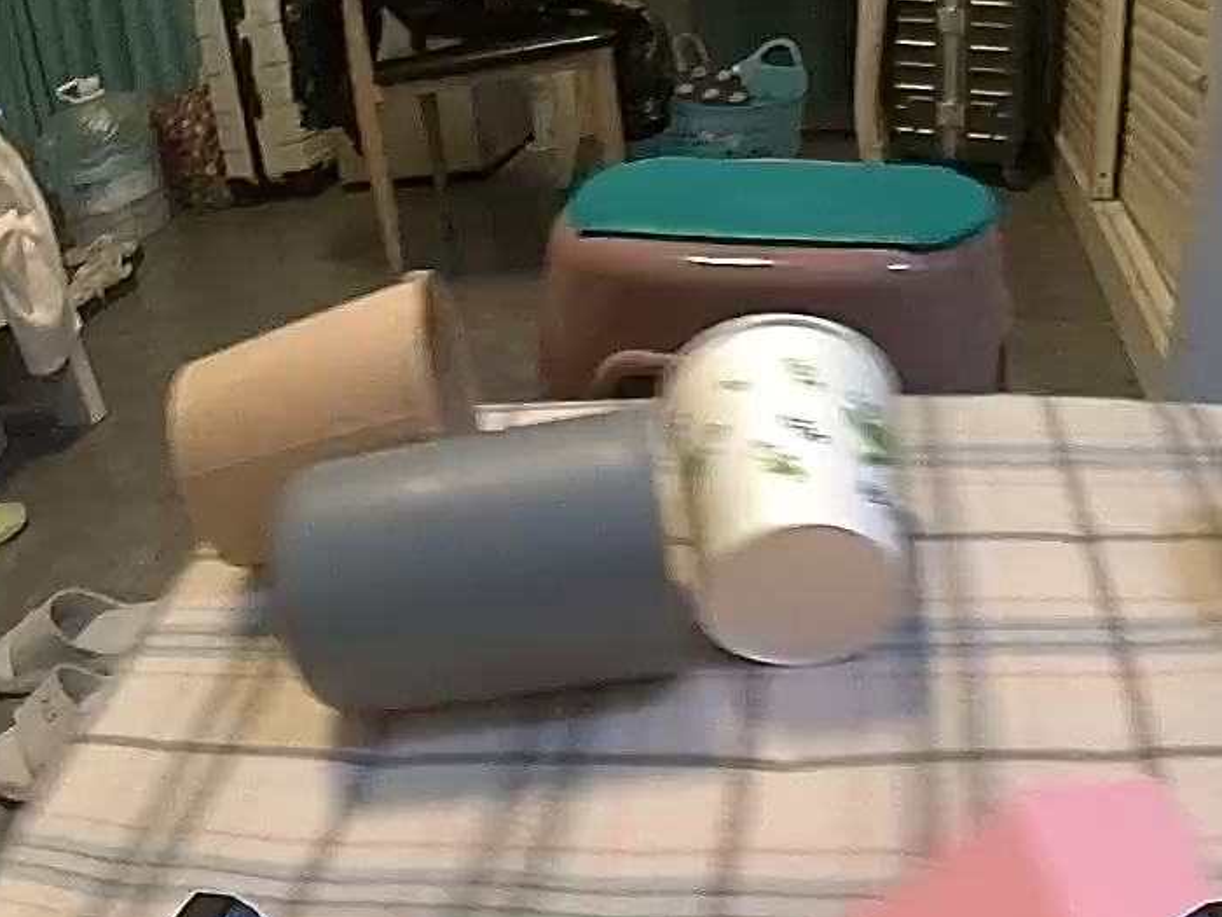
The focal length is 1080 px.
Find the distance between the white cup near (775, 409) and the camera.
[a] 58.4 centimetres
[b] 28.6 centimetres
[b] 28.6 centimetres

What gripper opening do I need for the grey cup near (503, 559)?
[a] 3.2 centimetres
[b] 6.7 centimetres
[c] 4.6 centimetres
[b] 6.7 centimetres

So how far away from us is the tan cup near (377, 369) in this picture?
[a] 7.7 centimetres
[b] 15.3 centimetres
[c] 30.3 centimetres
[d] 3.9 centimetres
[c] 30.3 centimetres

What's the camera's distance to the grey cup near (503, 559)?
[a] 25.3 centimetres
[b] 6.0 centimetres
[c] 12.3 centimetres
[a] 25.3 centimetres

